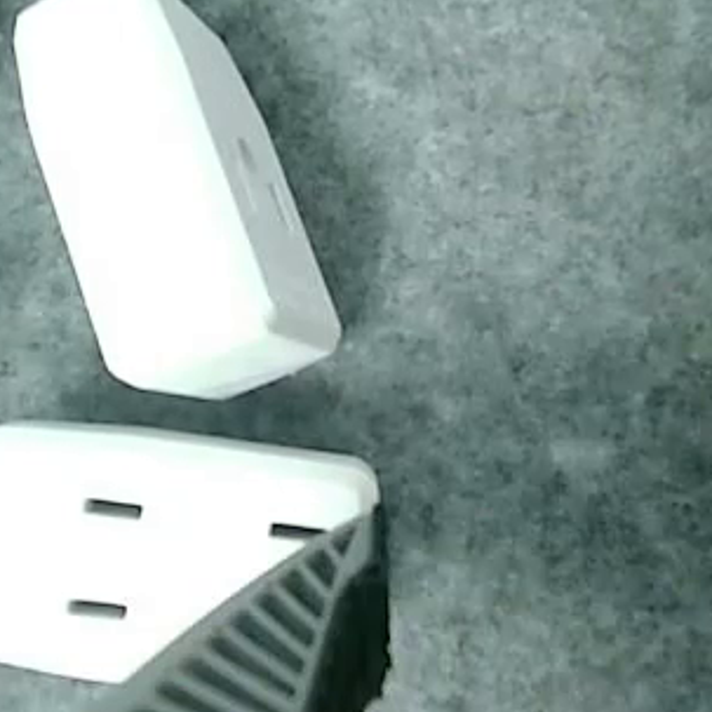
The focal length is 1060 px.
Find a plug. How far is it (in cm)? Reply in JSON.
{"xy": [203, 287], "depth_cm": 11.9}
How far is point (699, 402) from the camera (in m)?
0.149
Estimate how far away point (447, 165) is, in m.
0.150
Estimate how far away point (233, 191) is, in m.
0.121
